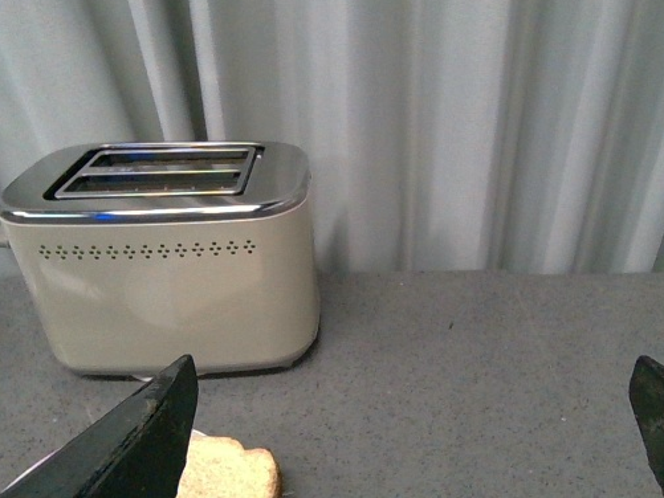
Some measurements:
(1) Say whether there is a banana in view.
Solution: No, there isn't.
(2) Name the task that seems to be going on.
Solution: Putting bread in a toaster
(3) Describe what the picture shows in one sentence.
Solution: A cream-coloured toaster with a shiny metal top sits on a speckled grey surface in front of a pale curtain, with a slice of bread partly visible near the dark gripper fingers.
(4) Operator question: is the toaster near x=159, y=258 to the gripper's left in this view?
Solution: Yes
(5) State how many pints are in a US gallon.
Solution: 8 pints
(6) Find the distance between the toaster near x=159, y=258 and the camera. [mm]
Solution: 415
